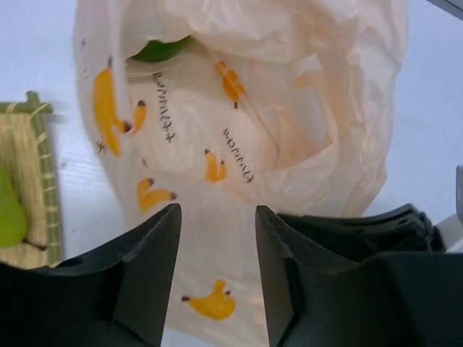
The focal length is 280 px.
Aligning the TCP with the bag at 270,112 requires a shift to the right.
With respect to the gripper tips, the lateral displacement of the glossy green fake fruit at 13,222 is 16.4 cm left.
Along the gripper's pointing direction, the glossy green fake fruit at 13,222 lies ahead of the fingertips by 3.0 cm.
